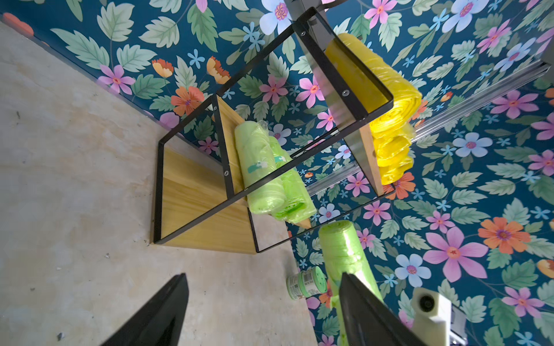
tool tip to the green roll at (266, 199) (cm) ... 15.7
